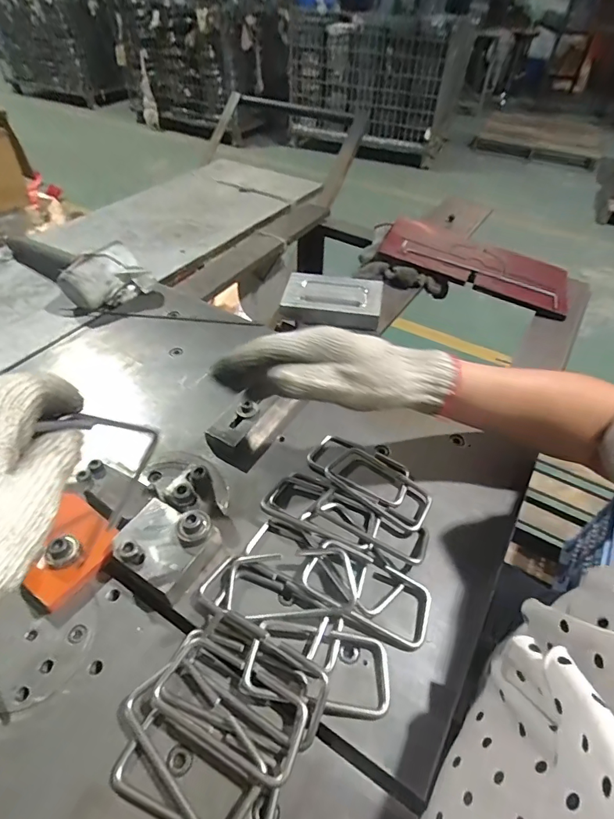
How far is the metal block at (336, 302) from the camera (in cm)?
64.7
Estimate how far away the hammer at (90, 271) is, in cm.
67.2
